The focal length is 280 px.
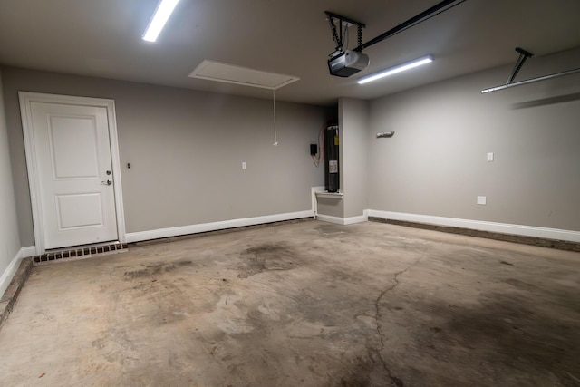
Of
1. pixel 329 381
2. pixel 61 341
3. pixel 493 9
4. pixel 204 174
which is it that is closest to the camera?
pixel 329 381

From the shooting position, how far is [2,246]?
2.90 meters

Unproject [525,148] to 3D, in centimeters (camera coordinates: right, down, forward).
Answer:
(352, -68, 420)

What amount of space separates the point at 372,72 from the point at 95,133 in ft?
14.5

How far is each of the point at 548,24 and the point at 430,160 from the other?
261cm

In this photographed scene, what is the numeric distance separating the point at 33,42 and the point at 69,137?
146 centimetres

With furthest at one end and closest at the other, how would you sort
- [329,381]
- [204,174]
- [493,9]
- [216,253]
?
1. [204,174]
2. [216,253]
3. [493,9]
4. [329,381]

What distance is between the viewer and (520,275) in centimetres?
306

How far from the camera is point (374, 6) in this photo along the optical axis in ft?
8.48

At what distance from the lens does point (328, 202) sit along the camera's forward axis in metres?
6.39

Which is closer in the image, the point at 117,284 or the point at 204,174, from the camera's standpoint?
the point at 117,284

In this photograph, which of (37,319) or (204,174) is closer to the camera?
(37,319)

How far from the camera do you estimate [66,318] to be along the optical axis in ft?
7.83

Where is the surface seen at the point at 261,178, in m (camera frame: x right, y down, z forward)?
(-0.61, -0.31, 5.96)

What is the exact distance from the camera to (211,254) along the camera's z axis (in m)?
4.11

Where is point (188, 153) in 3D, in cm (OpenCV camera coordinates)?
(-185, -73, 513)

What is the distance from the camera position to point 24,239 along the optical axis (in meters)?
3.94

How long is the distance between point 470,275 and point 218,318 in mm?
2694

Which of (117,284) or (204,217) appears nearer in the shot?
(117,284)

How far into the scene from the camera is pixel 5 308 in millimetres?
2410

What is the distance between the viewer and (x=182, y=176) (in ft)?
16.7

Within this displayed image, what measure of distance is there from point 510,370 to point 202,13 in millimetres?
3584

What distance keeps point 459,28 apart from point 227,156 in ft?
13.5
